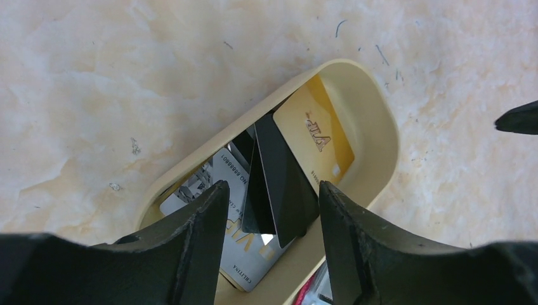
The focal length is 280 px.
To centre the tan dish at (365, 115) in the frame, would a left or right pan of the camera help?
Right.
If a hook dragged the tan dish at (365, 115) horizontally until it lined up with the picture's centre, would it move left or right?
Left.
